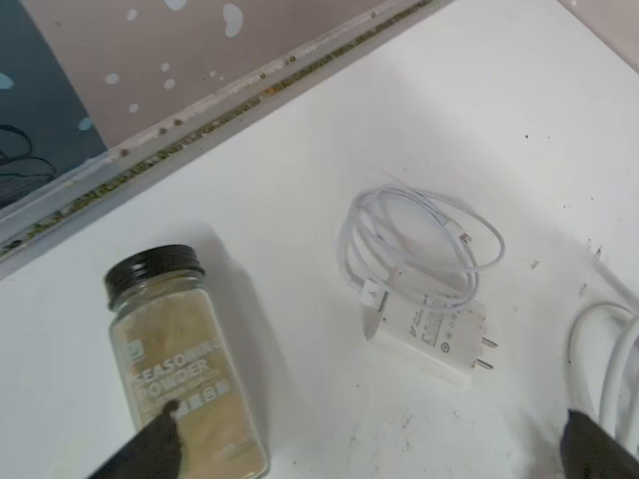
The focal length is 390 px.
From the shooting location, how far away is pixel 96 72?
24.9 cm

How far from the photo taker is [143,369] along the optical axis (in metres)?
0.176

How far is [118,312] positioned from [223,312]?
0.055m

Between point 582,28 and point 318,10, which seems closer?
point 318,10

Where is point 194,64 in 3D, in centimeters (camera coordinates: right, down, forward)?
(-9.1, -12.3, 29.5)

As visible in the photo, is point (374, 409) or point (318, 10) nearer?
point (374, 409)

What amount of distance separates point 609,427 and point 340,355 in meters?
0.162

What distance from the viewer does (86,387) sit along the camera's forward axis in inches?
8.25

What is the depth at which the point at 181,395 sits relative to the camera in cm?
17.5

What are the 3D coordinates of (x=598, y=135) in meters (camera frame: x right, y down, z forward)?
(0.254, -0.088, 0.321)

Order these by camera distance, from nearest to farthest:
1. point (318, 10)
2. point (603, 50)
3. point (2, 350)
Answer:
point (2, 350), point (318, 10), point (603, 50)

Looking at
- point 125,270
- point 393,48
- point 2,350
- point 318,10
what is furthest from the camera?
point 318,10

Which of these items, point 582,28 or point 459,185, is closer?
point 459,185

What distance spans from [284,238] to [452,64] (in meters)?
0.212

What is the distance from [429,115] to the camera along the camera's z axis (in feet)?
0.982

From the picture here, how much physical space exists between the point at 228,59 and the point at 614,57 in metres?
0.386

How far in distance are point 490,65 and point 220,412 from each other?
0.329 meters

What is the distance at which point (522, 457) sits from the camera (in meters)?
0.224

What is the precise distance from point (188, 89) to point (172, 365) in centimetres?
21.1

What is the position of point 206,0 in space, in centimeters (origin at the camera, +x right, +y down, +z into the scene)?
(-7.3, -14.9, 26.0)

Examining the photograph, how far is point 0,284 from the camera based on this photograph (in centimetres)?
22.0

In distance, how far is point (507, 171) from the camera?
0.958ft

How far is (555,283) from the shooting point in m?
0.265
